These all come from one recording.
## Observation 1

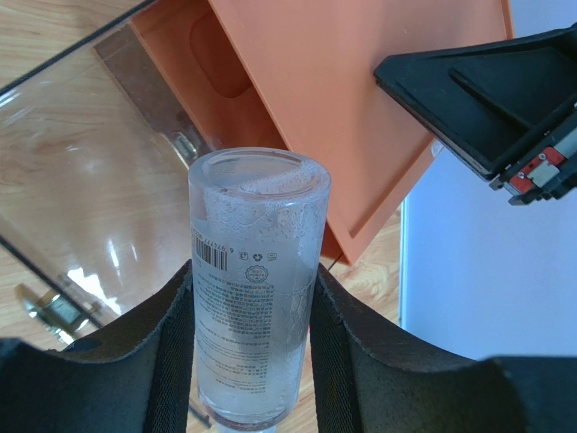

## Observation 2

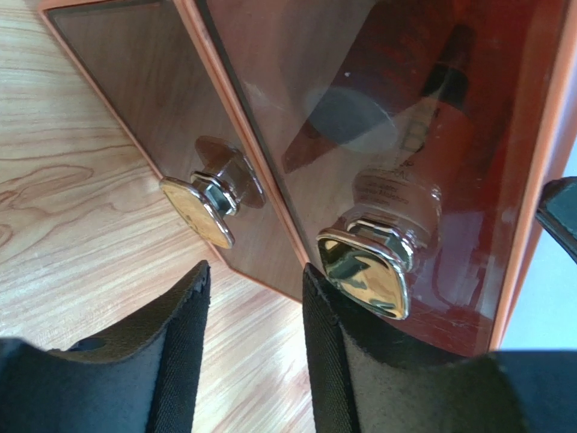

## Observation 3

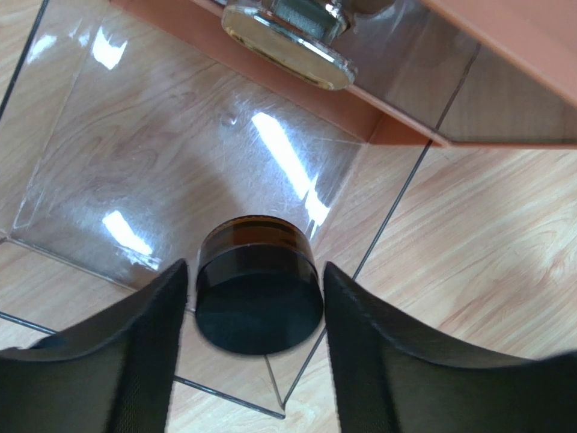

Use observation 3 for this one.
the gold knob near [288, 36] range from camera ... 0.099m
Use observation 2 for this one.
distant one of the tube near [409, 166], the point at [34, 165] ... the point at [34, 165]
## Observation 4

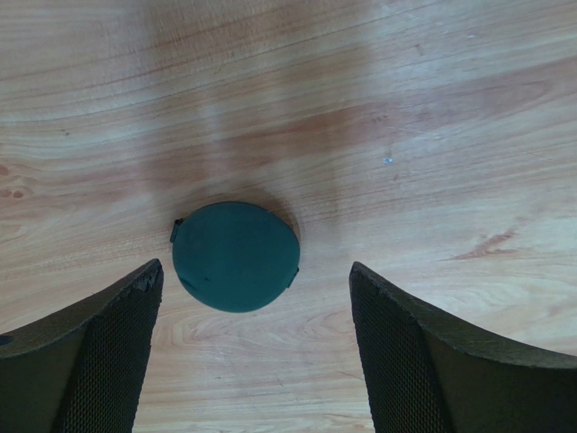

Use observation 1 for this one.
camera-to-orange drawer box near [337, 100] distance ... 0.200m
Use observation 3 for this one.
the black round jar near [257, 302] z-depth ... 0.127m
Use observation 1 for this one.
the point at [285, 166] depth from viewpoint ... 0.115m
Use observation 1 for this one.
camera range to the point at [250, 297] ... 0.113m
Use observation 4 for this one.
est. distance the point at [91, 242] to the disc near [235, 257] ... 0.064m
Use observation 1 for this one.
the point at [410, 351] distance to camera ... 0.073m
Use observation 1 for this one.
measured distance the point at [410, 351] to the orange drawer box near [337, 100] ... 0.152m
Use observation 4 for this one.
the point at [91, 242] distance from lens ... 0.162m
